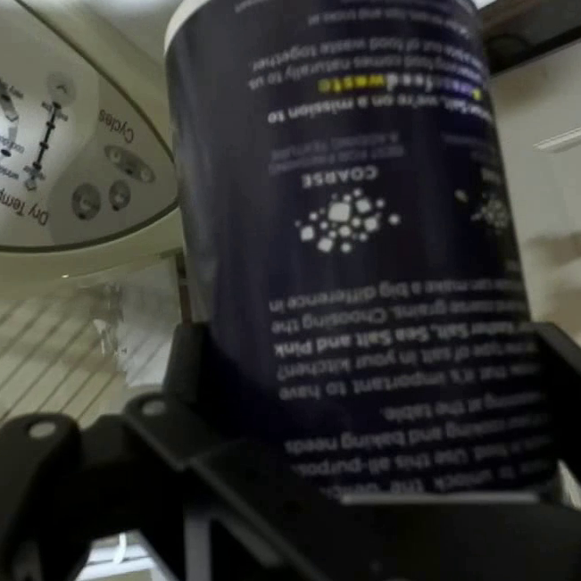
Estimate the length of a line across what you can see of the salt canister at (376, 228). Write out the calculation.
Physical size ~ 7.4 cm
Opposite edges: (186, 263), (510, 204)
Size in the image = sqrt((510 - 186)**2 + (263 - 204)**2) = 329 px
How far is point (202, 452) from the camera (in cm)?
9.8
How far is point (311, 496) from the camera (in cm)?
8.6
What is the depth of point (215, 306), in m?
0.144
